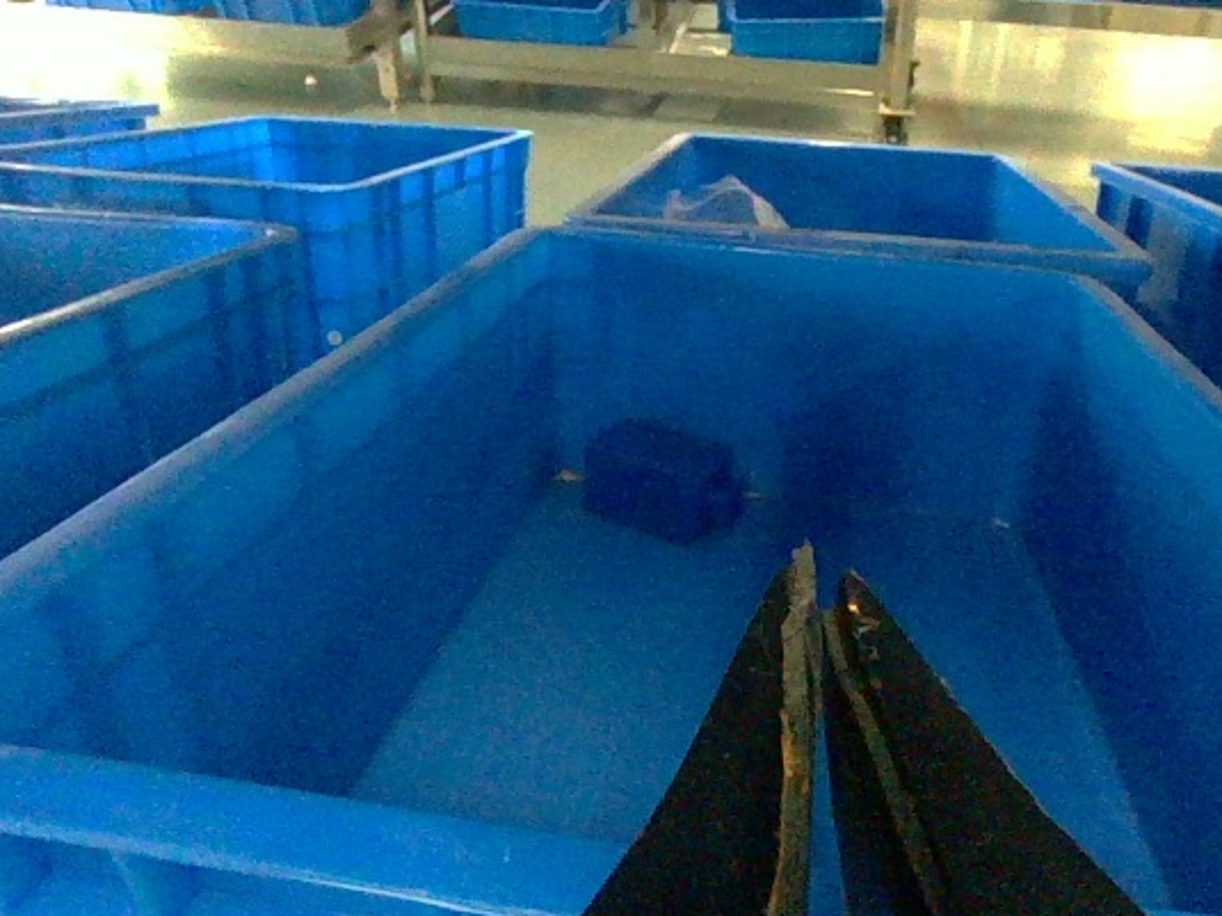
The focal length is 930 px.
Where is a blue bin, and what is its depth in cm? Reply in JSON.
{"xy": [926, 204], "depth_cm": 96.3}
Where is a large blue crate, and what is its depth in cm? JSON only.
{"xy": [391, 204], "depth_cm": 68.6}
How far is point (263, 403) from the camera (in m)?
0.279
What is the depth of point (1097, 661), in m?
0.403
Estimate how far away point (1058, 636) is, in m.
0.450
